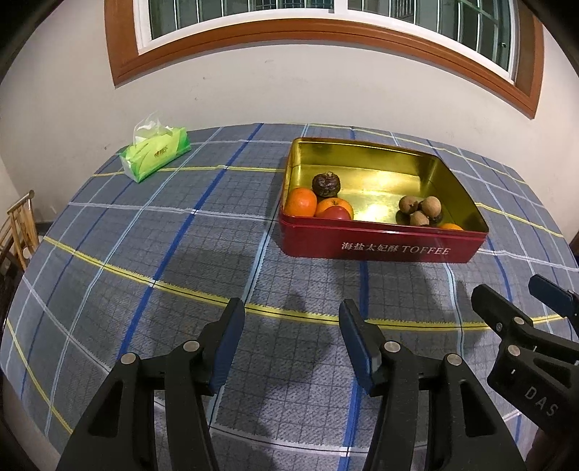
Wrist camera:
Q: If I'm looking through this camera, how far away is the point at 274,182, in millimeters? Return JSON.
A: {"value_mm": 310}
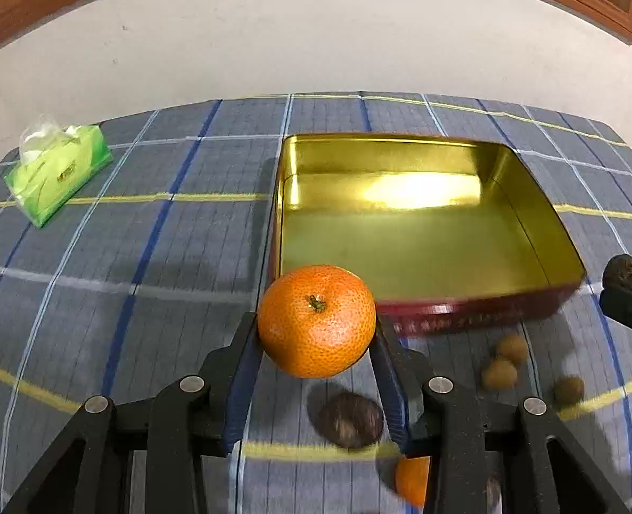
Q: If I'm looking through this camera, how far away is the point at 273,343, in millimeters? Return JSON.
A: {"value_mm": 102}
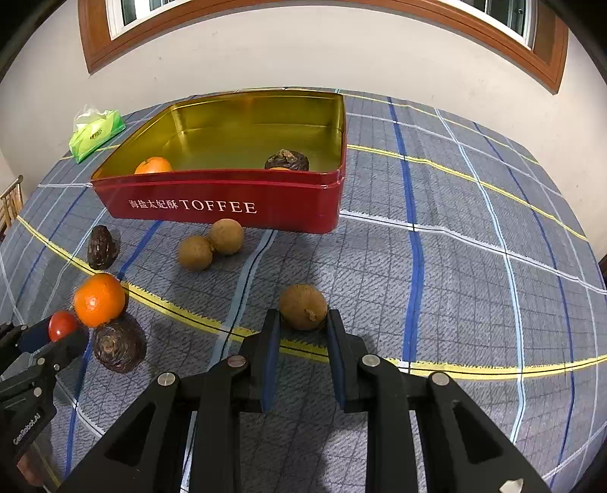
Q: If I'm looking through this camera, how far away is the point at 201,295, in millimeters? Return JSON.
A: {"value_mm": 139}
